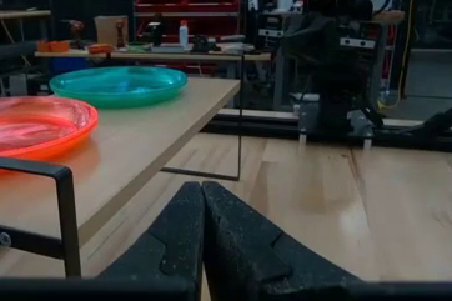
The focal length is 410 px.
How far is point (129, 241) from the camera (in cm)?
45.4
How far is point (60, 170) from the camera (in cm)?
18.8
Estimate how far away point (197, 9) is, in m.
3.388
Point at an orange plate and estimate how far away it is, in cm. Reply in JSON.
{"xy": [15, 128], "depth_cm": 33.2}
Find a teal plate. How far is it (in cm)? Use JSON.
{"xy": [135, 79], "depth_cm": 50.4}
